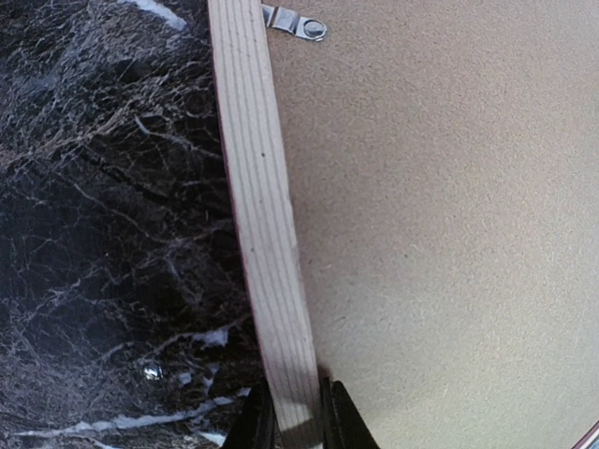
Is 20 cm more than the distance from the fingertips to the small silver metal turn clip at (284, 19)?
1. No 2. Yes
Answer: 2.
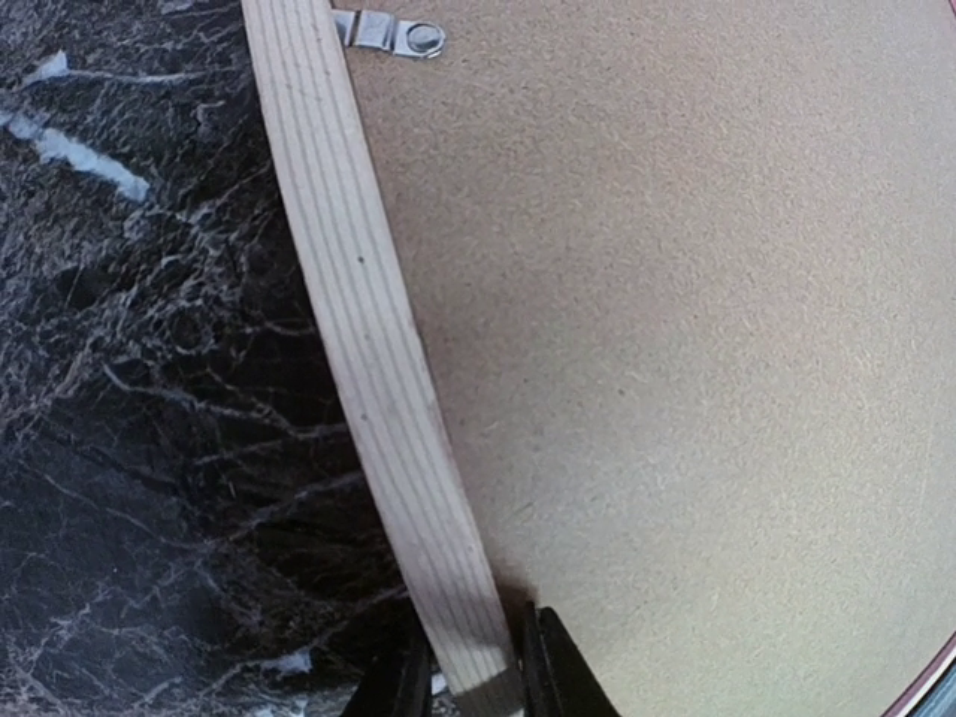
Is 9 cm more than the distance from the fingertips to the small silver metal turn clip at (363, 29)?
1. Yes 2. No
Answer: 2.
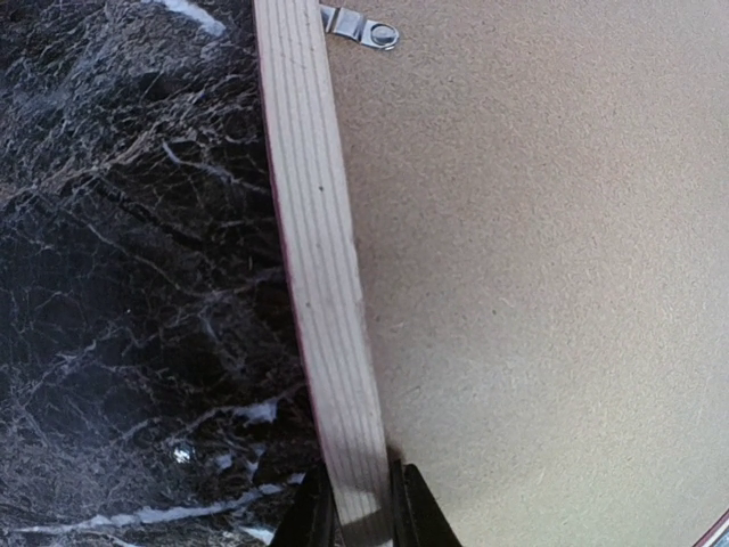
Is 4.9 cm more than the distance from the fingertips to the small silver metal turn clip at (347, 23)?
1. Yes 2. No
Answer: 2.
